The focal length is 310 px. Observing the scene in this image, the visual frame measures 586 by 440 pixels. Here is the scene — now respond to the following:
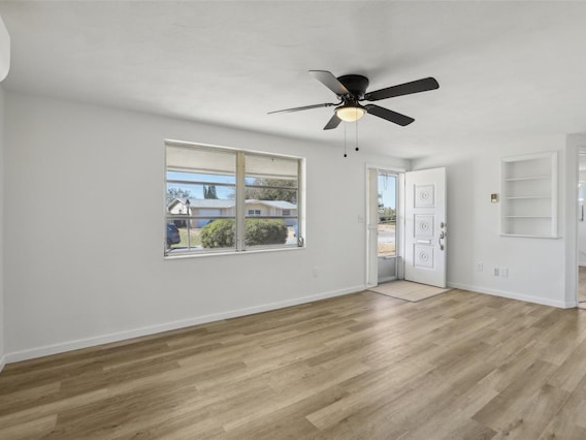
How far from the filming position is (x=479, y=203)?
16.7 feet

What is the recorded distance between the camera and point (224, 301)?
3.94 meters

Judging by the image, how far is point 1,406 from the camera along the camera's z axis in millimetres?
2200

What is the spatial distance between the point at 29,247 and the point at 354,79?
320 cm

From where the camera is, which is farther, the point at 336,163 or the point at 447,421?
the point at 336,163

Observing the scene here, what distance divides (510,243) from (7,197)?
6.20 metres

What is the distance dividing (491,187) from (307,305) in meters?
3.49

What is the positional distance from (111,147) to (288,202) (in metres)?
2.31

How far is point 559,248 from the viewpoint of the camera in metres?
4.23

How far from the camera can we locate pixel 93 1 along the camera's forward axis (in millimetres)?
1662

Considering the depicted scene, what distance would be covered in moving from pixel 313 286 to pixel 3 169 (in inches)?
147

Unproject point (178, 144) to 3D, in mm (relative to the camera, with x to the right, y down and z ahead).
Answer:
(-1349, -900, 3738)

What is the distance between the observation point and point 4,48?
1674mm

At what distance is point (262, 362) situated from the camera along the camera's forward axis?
9.18 ft

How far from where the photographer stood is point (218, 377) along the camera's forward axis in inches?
100

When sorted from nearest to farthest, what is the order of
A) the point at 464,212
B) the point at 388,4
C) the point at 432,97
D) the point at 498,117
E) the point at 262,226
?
the point at 388,4
the point at 432,97
the point at 498,117
the point at 262,226
the point at 464,212

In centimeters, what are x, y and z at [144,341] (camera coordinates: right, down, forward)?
(-153, 126, 327)

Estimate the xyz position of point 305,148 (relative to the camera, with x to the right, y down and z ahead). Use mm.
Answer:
(197, -1068, 4641)

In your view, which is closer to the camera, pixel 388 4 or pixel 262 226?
pixel 388 4

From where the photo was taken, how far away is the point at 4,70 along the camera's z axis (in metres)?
1.73

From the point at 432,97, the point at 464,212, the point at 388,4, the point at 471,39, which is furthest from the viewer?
the point at 464,212

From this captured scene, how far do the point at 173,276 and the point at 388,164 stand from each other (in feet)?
13.5
